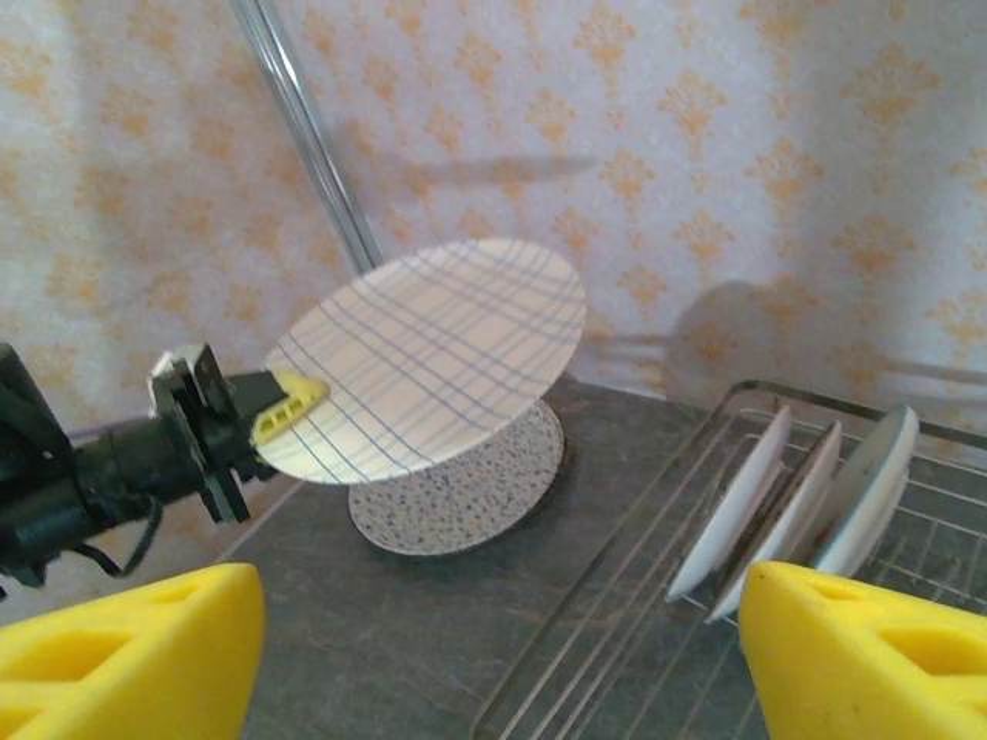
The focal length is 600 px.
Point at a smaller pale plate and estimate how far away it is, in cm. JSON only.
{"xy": [751, 481], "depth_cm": 40.3}
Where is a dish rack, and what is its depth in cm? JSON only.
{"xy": [622, 663], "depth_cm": 49.7}
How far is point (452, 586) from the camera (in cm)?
60.3
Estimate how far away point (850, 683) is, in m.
0.067
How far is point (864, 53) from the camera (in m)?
0.415
